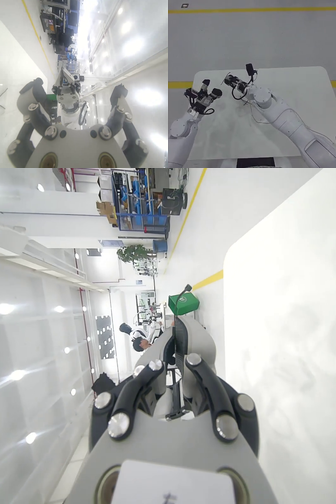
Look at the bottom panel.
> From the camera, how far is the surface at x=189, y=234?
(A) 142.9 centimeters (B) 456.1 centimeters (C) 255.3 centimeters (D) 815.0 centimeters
C
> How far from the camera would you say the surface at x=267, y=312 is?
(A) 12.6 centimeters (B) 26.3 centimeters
B
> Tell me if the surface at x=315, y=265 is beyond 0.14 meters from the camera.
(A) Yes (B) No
A
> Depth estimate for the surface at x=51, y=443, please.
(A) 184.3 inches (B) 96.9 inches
A
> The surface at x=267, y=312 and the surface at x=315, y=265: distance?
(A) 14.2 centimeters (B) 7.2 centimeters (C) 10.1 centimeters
C
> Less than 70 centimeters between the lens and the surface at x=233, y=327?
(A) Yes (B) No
A
